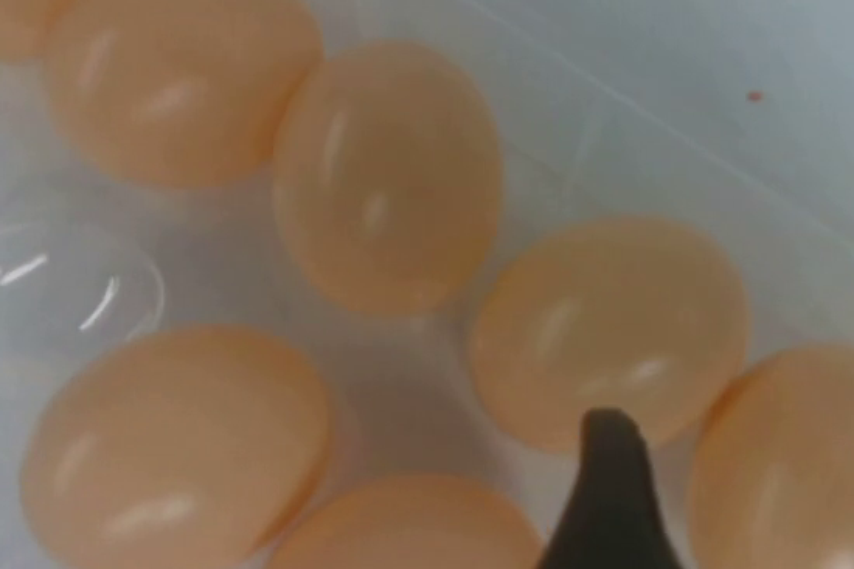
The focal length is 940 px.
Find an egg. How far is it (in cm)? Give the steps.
Location: (174, 456)
Edge pixels: (110, 355), (244, 556)
Apparent size = sqrt((244 - 110)^2 + (556 - 355)^2) = 242 px
True size ≈ 4.4 cm
Distance = focal length * true size / apparent size = 940 * 4.4 / 242 = 17.1 cm
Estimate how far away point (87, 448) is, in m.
0.16
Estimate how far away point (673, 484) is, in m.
0.19
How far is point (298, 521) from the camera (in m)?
0.18
